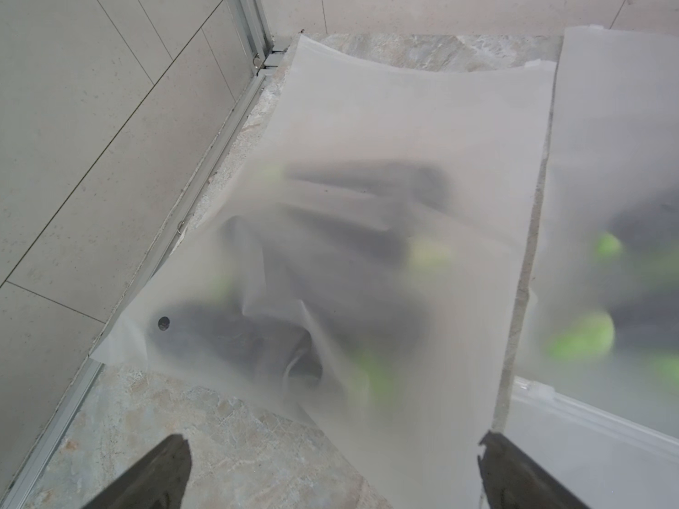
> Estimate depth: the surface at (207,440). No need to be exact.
18 cm
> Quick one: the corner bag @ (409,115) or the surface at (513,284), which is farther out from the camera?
the corner bag @ (409,115)
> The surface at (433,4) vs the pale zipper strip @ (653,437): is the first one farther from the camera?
yes
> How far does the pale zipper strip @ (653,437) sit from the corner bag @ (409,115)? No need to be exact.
25 cm
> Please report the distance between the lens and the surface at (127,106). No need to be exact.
28 cm
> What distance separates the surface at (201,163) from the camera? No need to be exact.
36 cm
